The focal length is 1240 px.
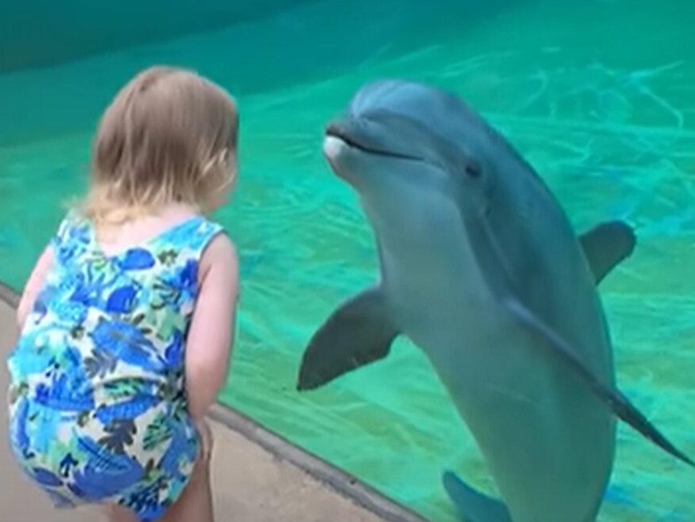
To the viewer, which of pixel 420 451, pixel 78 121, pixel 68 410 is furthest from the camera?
pixel 78 121

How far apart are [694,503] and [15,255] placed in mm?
3029

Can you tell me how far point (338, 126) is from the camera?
7.74 feet

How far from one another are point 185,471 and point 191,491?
0.48 feet

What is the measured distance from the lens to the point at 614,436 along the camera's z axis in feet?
9.78

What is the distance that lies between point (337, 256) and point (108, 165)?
76.4 inches

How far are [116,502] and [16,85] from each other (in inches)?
237

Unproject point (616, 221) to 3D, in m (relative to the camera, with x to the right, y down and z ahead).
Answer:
(0.63, -0.09, 2.87)

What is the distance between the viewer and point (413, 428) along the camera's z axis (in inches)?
141

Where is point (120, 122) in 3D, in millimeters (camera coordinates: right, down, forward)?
(-450, -273, 2482)

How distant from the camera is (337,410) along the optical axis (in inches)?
148

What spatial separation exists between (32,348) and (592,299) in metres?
1.20

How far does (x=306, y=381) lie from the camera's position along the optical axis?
307 centimetres

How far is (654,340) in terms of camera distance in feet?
13.1

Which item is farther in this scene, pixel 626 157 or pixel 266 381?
pixel 626 157

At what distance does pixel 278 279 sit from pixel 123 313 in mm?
2411

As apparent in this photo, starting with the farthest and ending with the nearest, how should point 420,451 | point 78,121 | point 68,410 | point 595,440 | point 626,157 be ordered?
1. point 78,121
2. point 626,157
3. point 420,451
4. point 595,440
5. point 68,410

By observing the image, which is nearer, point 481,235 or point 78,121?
point 481,235

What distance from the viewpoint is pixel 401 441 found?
3601 millimetres

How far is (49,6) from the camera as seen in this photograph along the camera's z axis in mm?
8262

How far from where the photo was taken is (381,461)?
3531 mm

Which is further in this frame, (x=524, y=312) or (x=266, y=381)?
(x=266, y=381)

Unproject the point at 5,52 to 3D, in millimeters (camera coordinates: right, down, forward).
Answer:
(-2223, -1355, 8177)
